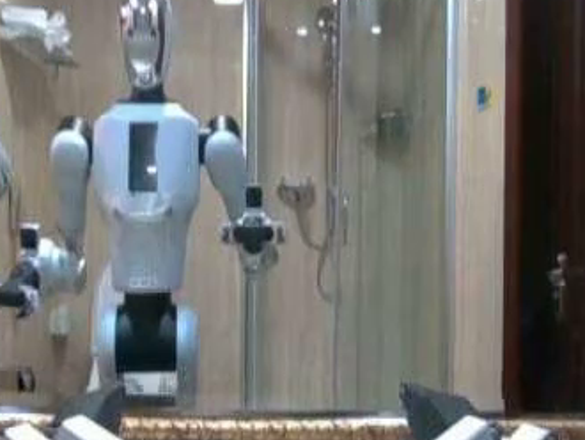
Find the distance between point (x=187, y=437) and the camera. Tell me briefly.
0.53 m from the camera.
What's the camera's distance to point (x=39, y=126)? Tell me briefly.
Around 2.43 m.
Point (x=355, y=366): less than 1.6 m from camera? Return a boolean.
false
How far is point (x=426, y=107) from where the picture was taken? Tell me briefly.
Its depth is about 1.92 m.
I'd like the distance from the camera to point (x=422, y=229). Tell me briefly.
Depth: 1.89 m.
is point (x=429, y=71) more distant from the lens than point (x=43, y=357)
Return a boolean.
false
